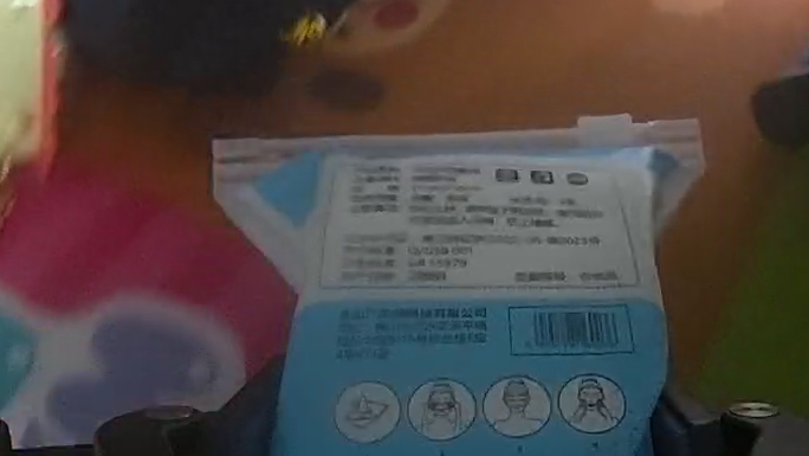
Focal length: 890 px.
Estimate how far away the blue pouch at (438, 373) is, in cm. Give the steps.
Real size ~ 5.4 cm
Opposite edges: (284, 365), (663, 385)
Apparent size = sqrt((663 - 284)**2 + (385 - 365)**2) = 380 px
Depth = focal length * real size / apparent size = 890 * 5.4 / 380 = 12.6 cm
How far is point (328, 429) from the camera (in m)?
0.117
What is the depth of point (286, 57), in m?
0.262
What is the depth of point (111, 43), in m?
0.220
